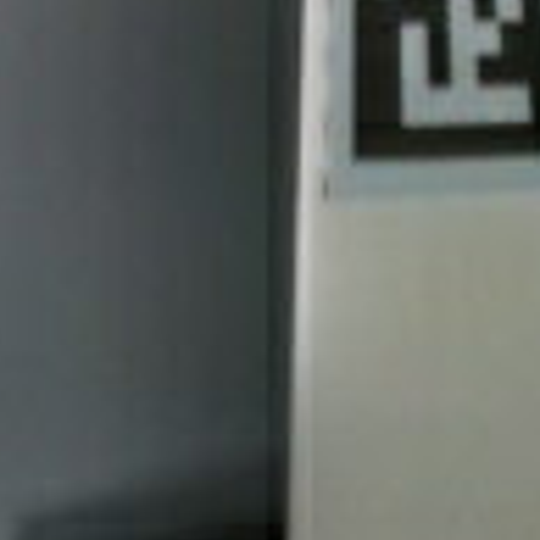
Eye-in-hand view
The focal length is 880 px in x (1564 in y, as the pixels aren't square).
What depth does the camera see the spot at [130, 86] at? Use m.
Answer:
0.299m.
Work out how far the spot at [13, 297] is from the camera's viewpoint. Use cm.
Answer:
35.7cm.
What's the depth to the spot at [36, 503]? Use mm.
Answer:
428mm.
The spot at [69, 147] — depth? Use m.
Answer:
0.315m.
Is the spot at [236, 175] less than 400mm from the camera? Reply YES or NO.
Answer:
YES.
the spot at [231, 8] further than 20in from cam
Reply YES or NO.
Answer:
NO.
